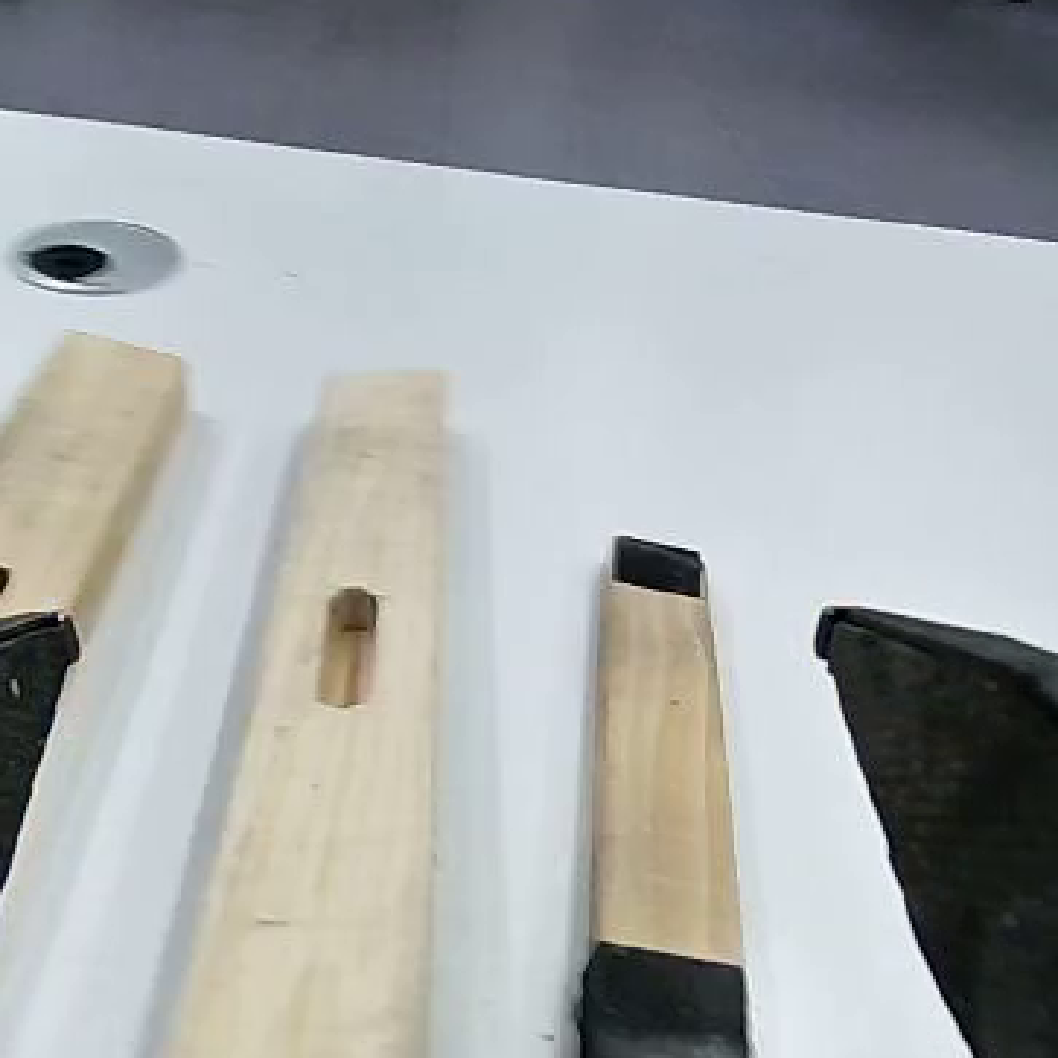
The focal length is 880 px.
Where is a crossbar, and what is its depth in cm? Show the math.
Location: (663, 791)
Endpoints: (593, 843), (733, 843)
Apparent size = 733 - 593 = 140 px
Physical size: about 2.6 cm
Distance from the camera = focal length * physical size / apparent size = 880 * 2.6 / 140 = 16.3 cm
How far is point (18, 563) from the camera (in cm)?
18.2
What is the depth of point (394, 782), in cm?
15.4
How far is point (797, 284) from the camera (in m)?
0.367
